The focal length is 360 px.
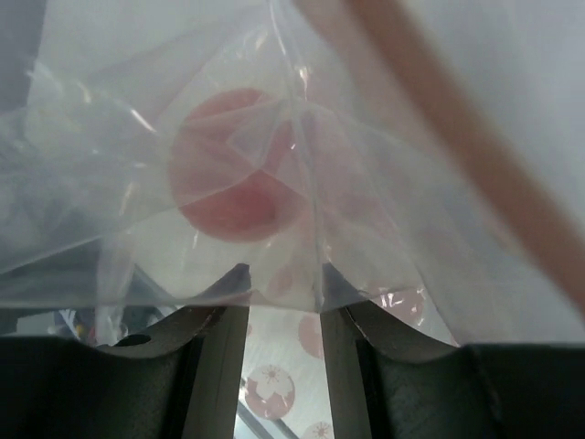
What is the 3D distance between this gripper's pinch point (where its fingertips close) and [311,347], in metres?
0.087

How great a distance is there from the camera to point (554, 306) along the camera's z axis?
0.147 m

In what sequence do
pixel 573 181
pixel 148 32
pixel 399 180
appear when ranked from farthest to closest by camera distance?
pixel 148 32, pixel 399 180, pixel 573 181

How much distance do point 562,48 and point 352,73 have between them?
0.319 ft

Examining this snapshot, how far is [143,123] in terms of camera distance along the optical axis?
0.296m

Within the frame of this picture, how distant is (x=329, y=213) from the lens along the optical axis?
0.692 feet

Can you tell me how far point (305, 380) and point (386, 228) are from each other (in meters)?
0.104

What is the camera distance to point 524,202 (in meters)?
0.153

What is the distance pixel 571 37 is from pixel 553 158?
48mm

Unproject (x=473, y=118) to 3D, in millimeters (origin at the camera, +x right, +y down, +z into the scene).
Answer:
(83, -48, 163)

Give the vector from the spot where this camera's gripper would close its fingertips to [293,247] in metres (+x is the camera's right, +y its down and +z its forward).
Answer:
(0.005, -0.005, 0.072)

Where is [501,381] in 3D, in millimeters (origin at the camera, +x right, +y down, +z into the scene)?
(19, 14, 32)

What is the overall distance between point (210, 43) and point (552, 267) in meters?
0.255

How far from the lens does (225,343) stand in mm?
89

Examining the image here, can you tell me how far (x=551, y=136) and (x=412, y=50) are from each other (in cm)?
7.6

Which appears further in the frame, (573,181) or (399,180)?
(399,180)

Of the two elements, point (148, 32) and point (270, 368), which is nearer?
point (270, 368)

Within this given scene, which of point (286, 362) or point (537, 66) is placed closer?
point (537, 66)

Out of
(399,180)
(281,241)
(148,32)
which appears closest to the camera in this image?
(399,180)

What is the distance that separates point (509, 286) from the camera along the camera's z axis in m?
0.157

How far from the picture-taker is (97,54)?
0.339m

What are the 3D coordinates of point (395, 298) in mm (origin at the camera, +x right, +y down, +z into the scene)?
(56, 41, 194)

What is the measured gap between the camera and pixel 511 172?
15.5 centimetres

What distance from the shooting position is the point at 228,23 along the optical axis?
25.5 cm

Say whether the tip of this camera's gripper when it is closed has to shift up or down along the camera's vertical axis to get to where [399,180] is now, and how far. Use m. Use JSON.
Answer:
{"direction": "up", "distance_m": 0.043}

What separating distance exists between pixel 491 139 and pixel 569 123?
0.028m

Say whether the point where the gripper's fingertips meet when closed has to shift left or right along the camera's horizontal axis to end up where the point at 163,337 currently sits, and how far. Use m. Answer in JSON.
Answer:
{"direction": "left", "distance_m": 0.024}
